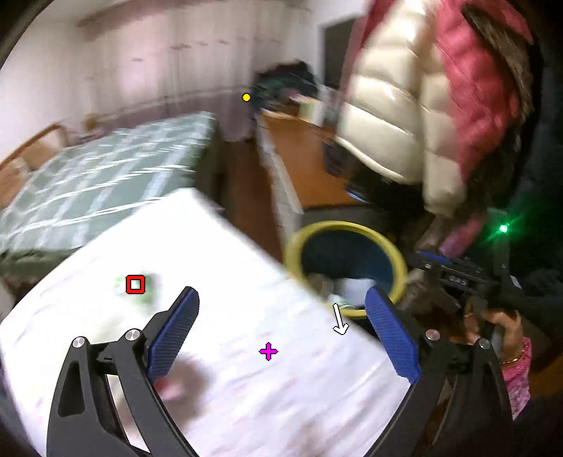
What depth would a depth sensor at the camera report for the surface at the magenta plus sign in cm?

I'd say 22.5 centimeters.

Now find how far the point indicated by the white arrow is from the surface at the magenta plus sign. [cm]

They're about 9.5 centimeters apart.

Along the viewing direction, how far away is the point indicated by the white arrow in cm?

24.3 centimeters from the camera.

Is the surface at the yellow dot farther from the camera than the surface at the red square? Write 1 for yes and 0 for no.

1

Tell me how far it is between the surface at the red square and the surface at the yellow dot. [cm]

Estimated: 276.6 centimeters.

